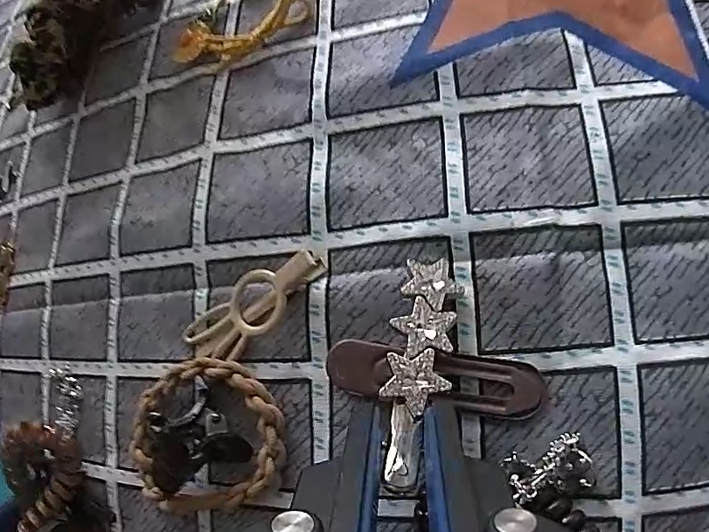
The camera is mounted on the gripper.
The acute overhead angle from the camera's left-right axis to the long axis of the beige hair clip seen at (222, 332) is 33 degrees.
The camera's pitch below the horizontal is 65 degrees.
